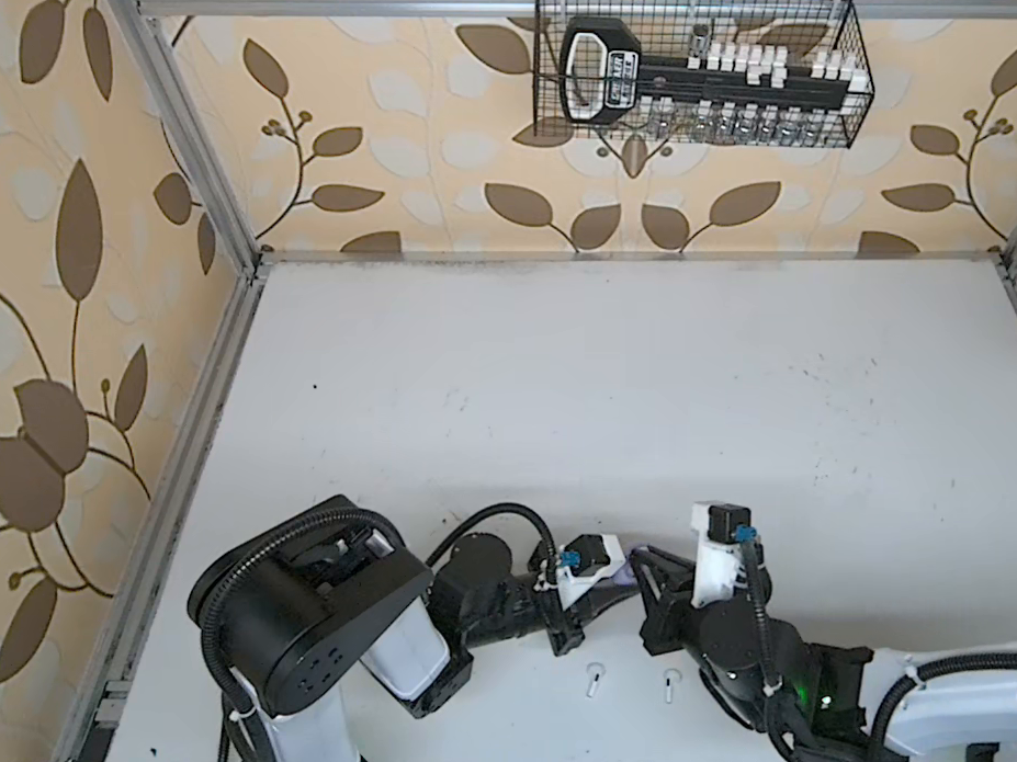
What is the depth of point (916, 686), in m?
0.57
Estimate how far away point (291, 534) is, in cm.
53.4
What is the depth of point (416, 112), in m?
1.07
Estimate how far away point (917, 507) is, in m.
0.96
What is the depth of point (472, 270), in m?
1.22
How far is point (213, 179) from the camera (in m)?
1.14
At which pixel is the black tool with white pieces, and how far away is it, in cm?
(607, 72), 84.7 cm
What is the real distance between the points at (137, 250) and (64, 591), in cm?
39.8
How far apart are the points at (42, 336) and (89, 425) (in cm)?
13.3
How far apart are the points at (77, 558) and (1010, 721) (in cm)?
89.1
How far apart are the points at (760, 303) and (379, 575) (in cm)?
80.3
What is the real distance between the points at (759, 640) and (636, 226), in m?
0.74
